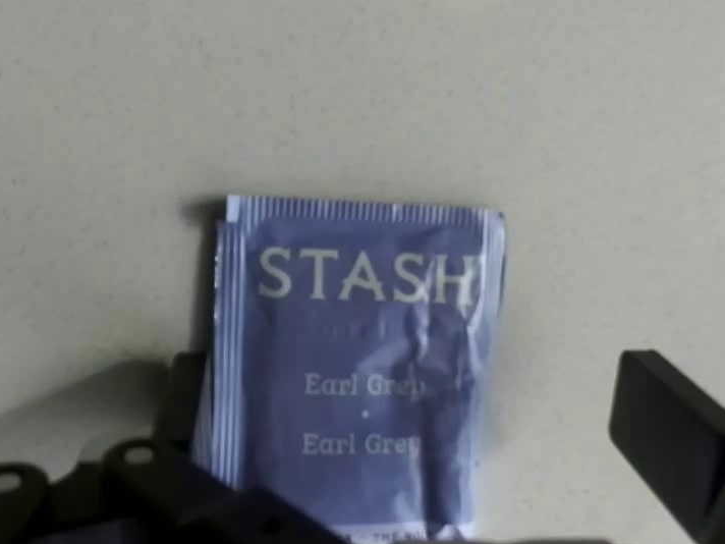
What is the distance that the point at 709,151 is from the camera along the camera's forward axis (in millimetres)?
188

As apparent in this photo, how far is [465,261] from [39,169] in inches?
3.59

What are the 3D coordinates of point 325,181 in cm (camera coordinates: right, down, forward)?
(-0.8, -2.0, 16.3)

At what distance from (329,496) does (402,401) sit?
2.5 cm

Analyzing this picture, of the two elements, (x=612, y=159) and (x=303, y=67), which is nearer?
(x=303, y=67)

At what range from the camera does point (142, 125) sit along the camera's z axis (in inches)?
5.98

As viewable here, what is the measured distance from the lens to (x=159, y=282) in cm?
15.4

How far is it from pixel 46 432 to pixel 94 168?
56 mm

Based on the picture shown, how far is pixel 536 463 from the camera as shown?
0.594 feet

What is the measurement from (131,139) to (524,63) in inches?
3.50

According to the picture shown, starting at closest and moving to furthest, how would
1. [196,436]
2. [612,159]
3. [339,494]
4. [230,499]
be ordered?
[230,499] → [196,436] → [339,494] → [612,159]

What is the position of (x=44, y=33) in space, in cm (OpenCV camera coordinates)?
(-6.4, -4.8, 14.6)

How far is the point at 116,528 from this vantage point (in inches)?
4.26

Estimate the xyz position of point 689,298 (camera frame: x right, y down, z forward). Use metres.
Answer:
(0.078, 0.007, 0.189)

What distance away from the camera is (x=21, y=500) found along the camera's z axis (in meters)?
0.098

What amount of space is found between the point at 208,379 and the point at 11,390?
4.1 cm

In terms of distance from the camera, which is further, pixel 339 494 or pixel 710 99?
pixel 710 99

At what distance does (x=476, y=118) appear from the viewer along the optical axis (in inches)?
6.76

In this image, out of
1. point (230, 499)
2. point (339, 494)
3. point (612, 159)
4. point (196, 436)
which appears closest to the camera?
point (230, 499)

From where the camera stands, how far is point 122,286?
0.499 feet

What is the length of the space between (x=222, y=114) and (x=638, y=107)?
9.7cm

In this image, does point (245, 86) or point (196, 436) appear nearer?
point (196, 436)

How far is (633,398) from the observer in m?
0.159
